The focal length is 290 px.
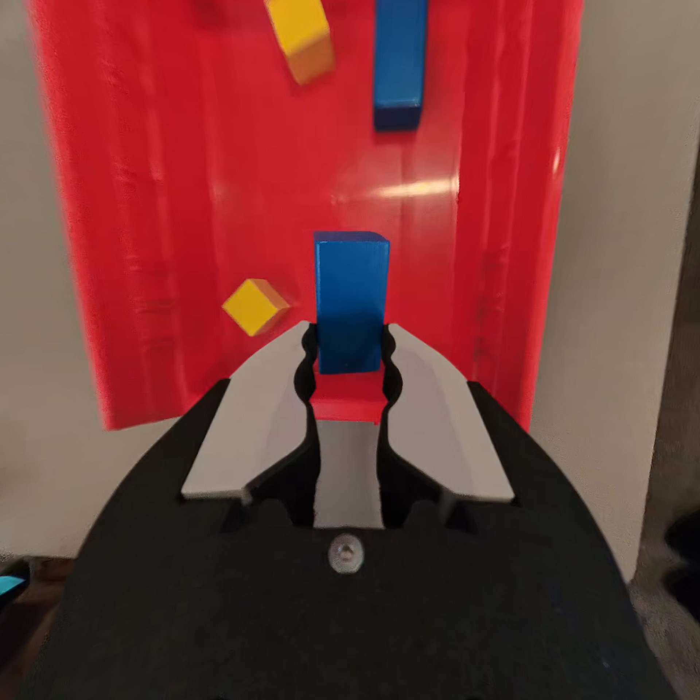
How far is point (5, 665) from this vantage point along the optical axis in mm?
346

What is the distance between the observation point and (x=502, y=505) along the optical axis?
6.1 centimetres

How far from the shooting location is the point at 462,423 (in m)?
0.079

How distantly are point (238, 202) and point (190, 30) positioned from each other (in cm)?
10.9

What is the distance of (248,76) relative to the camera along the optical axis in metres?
0.208

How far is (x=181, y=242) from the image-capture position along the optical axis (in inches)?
7.95

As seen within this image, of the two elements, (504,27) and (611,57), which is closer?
(504,27)

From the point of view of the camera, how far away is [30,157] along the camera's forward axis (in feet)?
0.791

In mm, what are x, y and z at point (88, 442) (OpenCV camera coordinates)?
(-257, 91, 289)

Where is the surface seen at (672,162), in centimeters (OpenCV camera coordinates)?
(20.7, -12.0, 18.8)

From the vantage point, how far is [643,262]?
201 mm

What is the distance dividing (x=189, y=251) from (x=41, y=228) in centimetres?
16.0

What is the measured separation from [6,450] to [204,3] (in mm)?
439

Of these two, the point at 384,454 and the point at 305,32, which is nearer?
the point at 384,454

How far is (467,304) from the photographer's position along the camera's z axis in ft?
0.634

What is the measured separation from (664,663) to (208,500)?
182.7cm

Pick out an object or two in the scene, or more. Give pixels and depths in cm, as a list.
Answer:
- blue rectangular block (350, 303): 12.2 cm
- red bin (151, 189): 17.8 cm

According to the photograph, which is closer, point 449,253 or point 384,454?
point 384,454
